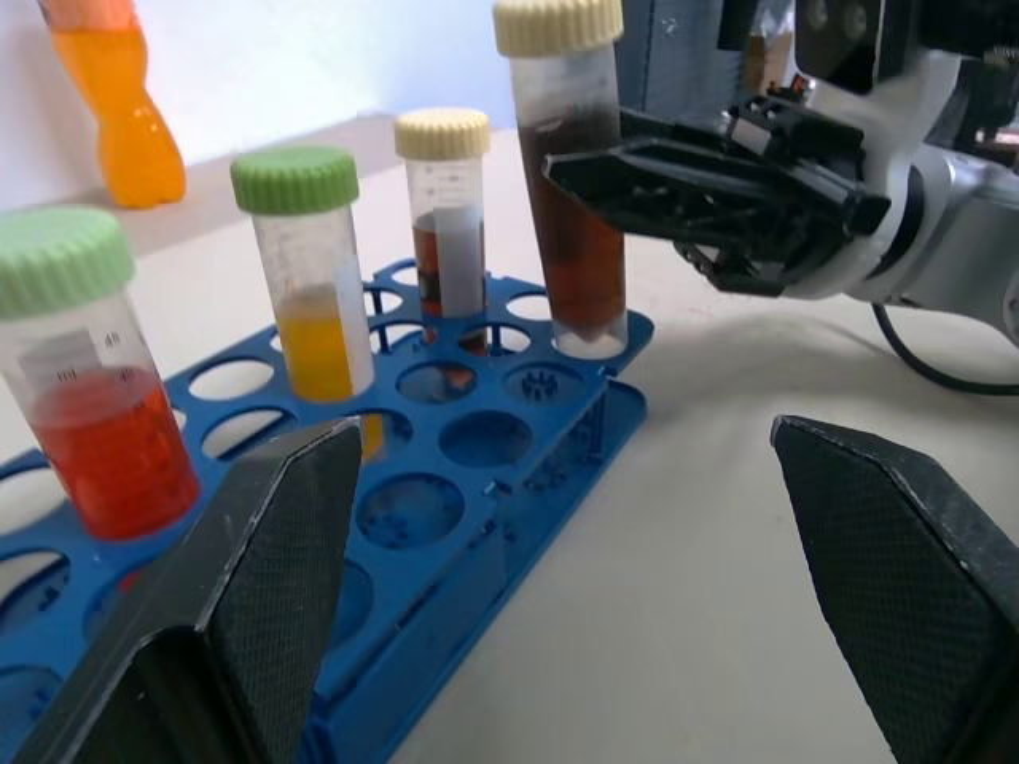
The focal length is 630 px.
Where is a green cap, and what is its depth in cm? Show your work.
Pixel: (296, 183)
Opposite edges: (235, 184), (357, 177)
Apparent span = sqrt((357 - 235)^2 + (184 - 177)^2) = 122 px
Real span ≈ 3.4 cm
Distance = focal length * real span / apparent span = 630 * 3.4 / 122 = 17.6 cm
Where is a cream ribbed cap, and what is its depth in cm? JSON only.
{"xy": [558, 27], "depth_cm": 17.9}
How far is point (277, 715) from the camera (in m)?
0.066
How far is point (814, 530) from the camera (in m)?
0.090
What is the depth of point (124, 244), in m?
0.139
